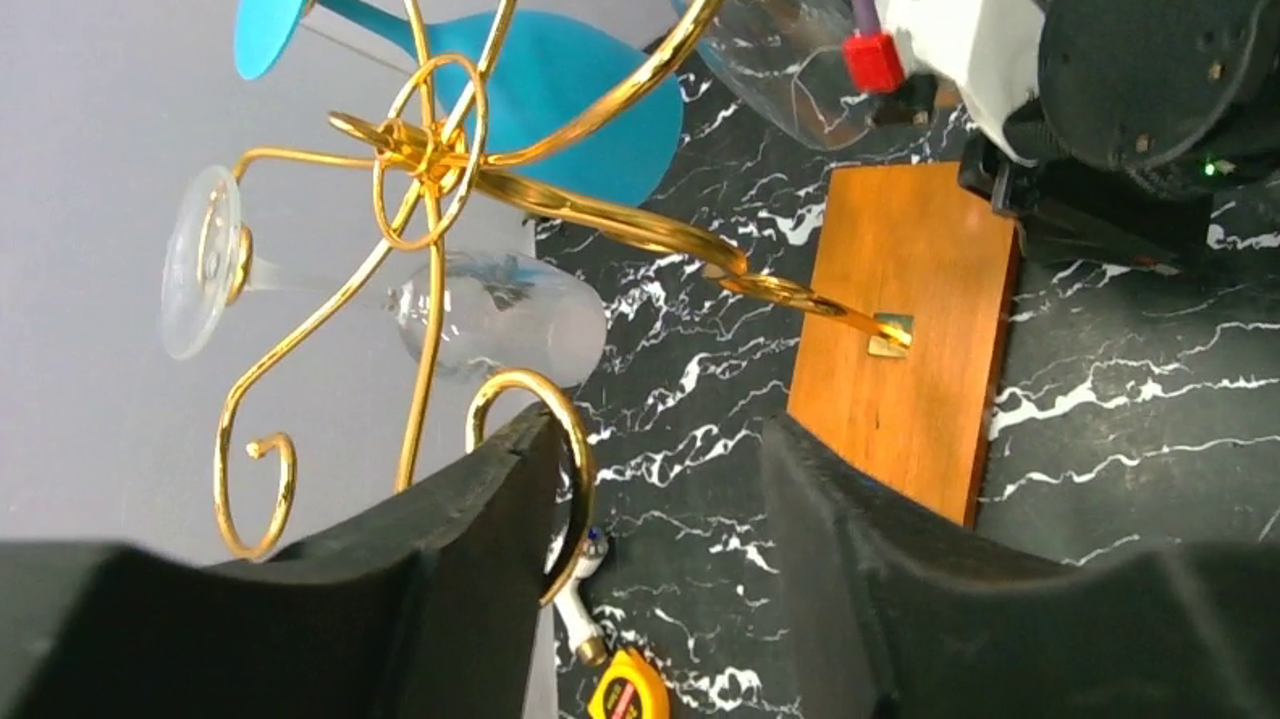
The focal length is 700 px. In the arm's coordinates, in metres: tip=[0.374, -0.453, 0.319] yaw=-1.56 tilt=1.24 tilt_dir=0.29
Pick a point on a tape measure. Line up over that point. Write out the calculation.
Tape measure: at (642, 682)
Spot straight below the gripper: (1023, 482)
Offset right in the picture ~ -0.261 m
Offset up in the picture ~ -0.128 m
Picture right, in the arm's axes = (cos(yaw), sin(yaw)) = (cos(-1.56), sin(-1.56)) = (0.011, -1.000)
Picture up, in the arm's axes = (-sin(yaw), cos(yaw)) = (1.000, 0.011)
Move = offset right * picture right + offset up * picture up = -0.261 * (0.011, -1.000) + (-0.128) * (1.000, 0.011) = (-0.131, 0.260) m
New position = tip + move = (0.374, -0.453) + (-0.131, 0.260) = (0.243, -0.193) m
Distance to move = sqrt((-0.131)**2 + 0.260**2) = 0.291 m
Lined up before moving (within 0.02 m)? 0.291 >= 0.02, so no
